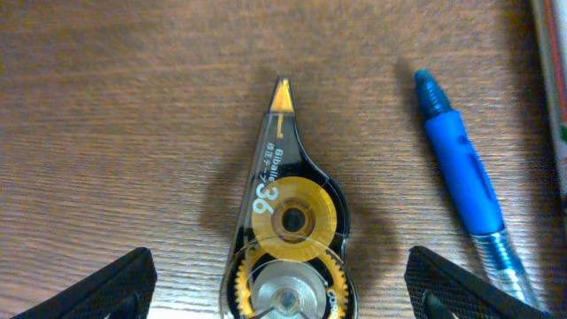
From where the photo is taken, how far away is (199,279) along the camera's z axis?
0.383ft

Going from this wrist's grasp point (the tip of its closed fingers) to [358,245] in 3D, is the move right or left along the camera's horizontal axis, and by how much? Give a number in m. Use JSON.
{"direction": "right", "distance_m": 0.029}

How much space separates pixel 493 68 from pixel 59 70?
178 millimetres

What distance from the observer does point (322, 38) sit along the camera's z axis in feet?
0.363

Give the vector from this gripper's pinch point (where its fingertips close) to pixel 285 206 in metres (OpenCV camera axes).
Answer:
(0.002, -0.018, 0.002)

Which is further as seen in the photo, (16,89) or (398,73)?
(16,89)

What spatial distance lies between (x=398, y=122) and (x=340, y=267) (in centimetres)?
5.6

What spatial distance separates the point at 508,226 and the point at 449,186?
0.091ft

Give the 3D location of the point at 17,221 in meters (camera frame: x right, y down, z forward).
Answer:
(-0.122, 0.028, 0.130)

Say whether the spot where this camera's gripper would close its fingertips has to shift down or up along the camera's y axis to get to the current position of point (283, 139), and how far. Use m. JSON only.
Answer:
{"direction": "up", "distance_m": 0.041}

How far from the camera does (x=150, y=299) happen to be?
0.093 metres

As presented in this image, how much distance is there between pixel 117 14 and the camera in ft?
0.408

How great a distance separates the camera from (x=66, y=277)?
0.126 metres

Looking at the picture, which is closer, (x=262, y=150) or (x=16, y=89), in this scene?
(x=262, y=150)

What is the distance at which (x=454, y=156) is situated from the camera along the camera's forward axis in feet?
0.304

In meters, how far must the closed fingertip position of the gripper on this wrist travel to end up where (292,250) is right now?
0.005

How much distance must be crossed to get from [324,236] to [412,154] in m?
0.044

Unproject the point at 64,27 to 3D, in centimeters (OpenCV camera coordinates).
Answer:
(-9.9, -6.0, 12.8)

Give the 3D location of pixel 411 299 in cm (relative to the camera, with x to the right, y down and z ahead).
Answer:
(4.1, 4.5, 9.3)

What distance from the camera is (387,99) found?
0.350 feet

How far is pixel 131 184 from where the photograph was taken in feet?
0.400

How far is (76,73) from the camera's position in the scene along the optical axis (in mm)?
127

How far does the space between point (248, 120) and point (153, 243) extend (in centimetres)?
6.5

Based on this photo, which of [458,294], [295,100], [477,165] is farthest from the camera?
[295,100]

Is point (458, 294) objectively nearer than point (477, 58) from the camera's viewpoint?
Yes

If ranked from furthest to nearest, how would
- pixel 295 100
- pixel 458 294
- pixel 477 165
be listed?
pixel 295 100
pixel 477 165
pixel 458 294

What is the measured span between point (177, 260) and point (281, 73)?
0.286ft
